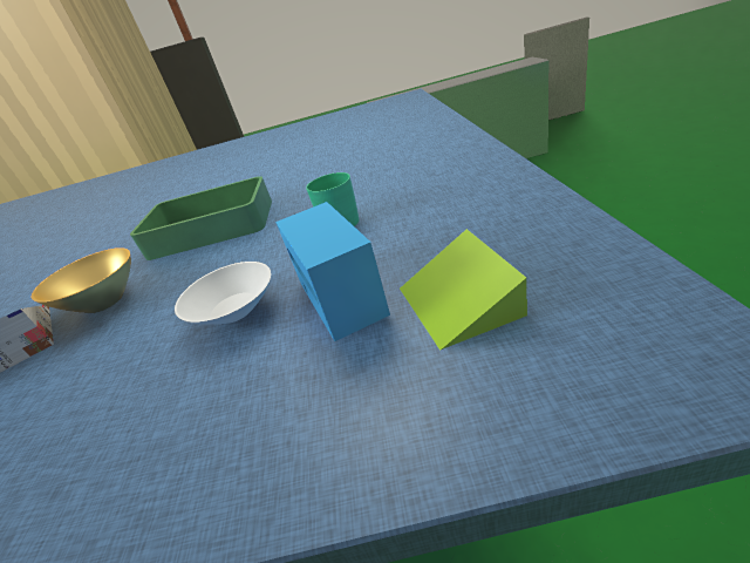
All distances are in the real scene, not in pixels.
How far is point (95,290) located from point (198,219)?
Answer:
approx. 145 millimetres
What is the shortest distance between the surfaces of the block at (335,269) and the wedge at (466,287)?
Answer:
approx. 18 millimetres
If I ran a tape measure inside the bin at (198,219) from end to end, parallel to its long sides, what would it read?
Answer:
approx. 158 millimetres
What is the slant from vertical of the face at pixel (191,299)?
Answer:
approx. 42 degrees
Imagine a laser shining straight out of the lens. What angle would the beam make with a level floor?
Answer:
approx. 33 degrees
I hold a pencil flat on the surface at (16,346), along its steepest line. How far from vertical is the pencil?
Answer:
approx. 0 degrees
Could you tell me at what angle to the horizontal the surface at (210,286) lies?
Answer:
approx. 46 degrees
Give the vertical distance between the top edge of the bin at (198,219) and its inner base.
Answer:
approx. 34 millimetres
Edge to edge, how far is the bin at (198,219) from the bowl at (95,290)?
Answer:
approx. 37 millimetres
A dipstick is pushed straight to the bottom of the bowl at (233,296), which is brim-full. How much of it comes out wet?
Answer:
approx. 22 millimetres
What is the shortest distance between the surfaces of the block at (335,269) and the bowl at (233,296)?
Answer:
approx. 21 millimetres
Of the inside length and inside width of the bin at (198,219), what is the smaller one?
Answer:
approx. 104 millimetres
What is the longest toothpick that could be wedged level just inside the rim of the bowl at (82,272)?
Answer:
approx. 97 millimetres
